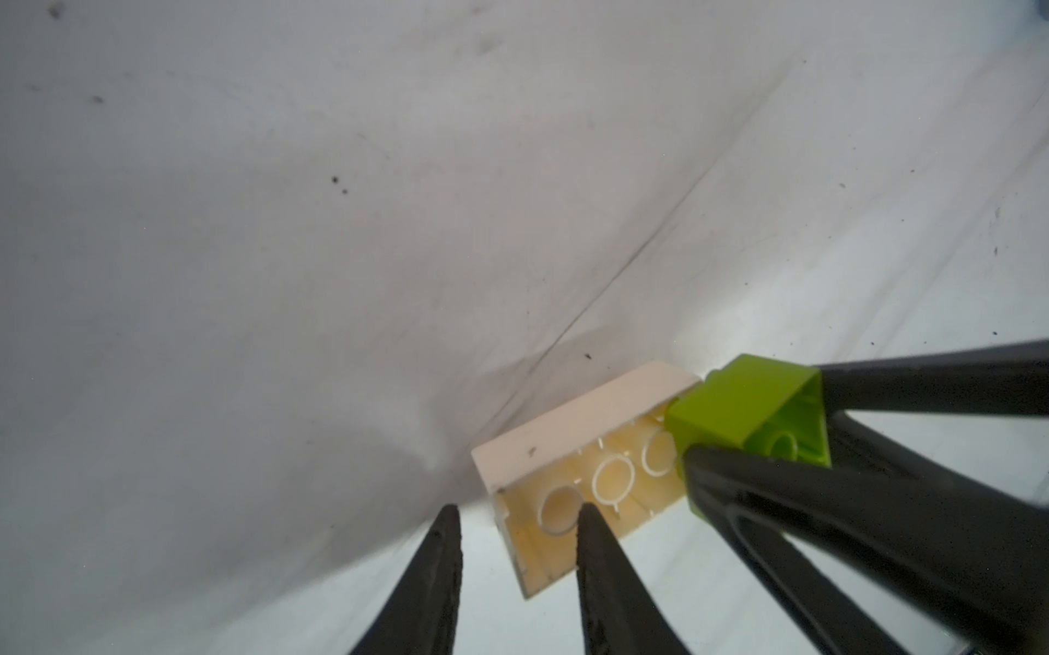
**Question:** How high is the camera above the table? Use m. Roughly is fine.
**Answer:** The lens's height over the table is 0.10 m.

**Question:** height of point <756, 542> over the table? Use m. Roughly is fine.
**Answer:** Relative to the table, the height of point <756, 542> is 0.05 m.

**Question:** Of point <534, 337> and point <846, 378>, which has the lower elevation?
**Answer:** The one that's lower is point <534, 337>.

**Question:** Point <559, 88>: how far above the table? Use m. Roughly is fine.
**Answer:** Measured up from the table, point <559, 88> is at 0.00 m.

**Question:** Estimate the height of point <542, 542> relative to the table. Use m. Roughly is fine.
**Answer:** Relative to the table, the height of point <542, 542> is 0.02 m.

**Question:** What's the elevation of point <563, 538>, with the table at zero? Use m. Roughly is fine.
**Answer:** Relative to the table, the height of point <563, 538> is 0.02 m.

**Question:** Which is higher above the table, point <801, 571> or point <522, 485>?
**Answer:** Of point <801, 571> and point <522, 485>, point <801, 571> is higher.

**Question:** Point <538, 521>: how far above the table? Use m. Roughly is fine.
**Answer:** Point <538, 521> is 0.02 m above the table.

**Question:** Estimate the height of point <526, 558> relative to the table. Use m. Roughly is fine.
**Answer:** Relative to the table, the height of point <526, 558> is 0.02 m.

